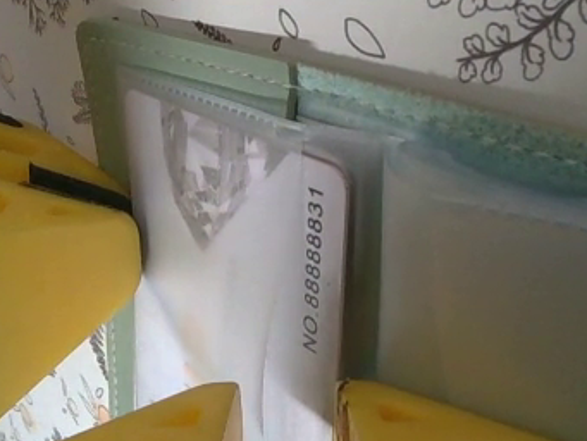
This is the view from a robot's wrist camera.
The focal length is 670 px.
Q: What would it take, sideways and vertically, for the arm to point at the whitish plastic card @ (243, 243)?
A: 0.7 centimetres to the left, 1.9 centimetres up.
Q: Suppose you drive the end effector forward by 3 centimetres. Would you still come up short of the whitish plastic card @ (243, 243)?
A: Yes
B: No
A: B
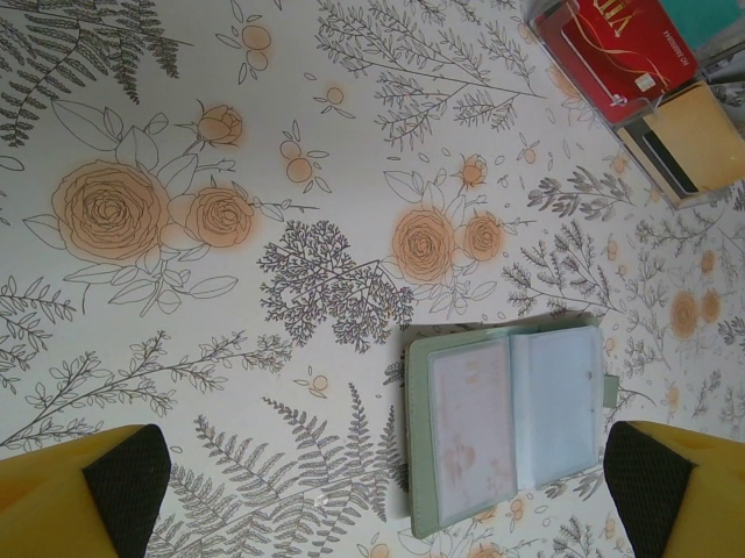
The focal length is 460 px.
Q: Suppose you drive the end effector forward by 22 centimetres. Would you still come up short of the holder @ (506, 419)?
A: No
B: Yes
A: A
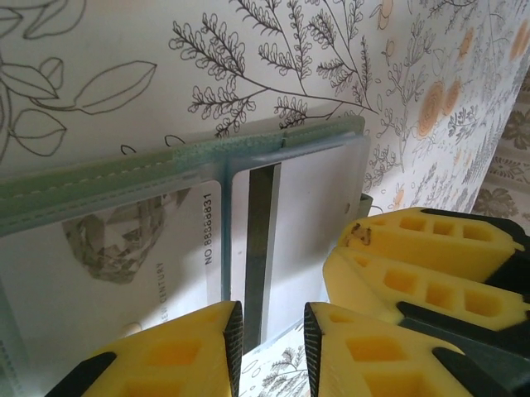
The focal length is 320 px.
Q: Suppose you drive the end effector forward by 2 centimetres. Would you still come up short of the striped white card @ (319, 198)?
A: No
B: Yes
A: B
